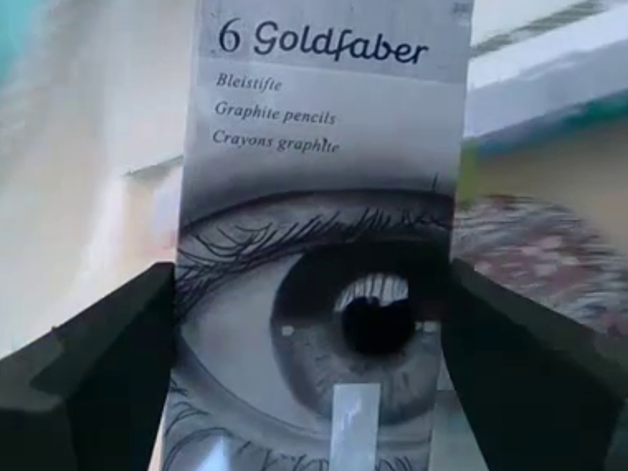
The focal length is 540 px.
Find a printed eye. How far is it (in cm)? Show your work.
Position in the image: (313, 270)
Opposite edges: (181, 334), (438, 353)
Span in pixels = sqrt((438 - 181)^2 + (353 - 334)^2) = 258 px
Physical span ≈ 4.7 cm
Distance from the camera = focal length * physical span / span in pixels = 540 * 4.7 / 258 = 9.8 cm
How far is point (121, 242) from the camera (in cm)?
27.8
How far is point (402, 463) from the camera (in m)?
0.098
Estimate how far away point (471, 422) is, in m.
0.091
